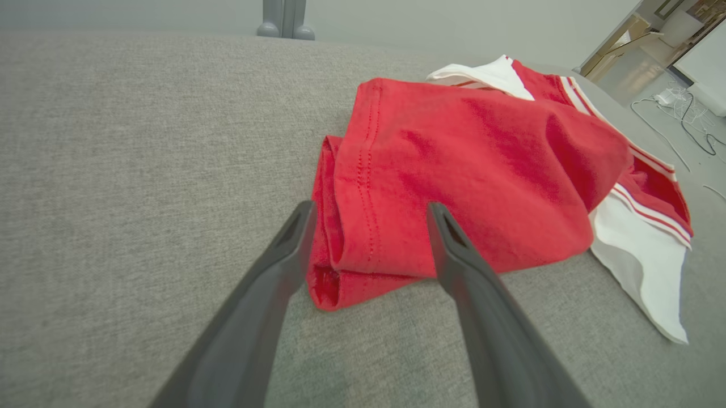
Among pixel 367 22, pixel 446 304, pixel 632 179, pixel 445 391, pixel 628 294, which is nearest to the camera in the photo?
pixel 445 391

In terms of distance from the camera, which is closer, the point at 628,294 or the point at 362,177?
the point at 362,177

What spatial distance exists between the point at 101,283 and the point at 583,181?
233mm

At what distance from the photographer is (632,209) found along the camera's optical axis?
0.737 ft

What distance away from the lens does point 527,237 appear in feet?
0.41

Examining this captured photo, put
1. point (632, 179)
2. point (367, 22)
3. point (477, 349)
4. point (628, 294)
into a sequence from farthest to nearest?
point (367, 22)
point (632, 179)
point (628, 294)
point (477, 349)

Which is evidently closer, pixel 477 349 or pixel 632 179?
pixel 477 349

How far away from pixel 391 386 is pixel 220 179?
0.13 metres

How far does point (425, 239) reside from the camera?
0.409 feet

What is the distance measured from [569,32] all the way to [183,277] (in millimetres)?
1057

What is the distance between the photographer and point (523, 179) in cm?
13.9

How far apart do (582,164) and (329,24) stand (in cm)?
52.8

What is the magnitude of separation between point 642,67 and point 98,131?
137.82 inches

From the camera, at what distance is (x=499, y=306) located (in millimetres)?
65

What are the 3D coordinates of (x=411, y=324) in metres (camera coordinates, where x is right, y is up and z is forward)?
(0.023, -0.062, 0.131)

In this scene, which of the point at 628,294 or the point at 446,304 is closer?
the point at 446,304

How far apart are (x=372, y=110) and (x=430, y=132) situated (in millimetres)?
40

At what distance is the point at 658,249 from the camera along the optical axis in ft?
0.70

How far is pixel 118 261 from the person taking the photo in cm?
11.1

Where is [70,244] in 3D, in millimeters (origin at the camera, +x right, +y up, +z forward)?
(-121, -21, 110)

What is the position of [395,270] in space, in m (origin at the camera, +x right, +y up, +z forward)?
(0.014, -0.032, 0.119)

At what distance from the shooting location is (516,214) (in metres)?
0.13

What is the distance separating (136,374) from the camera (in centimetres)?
9.4
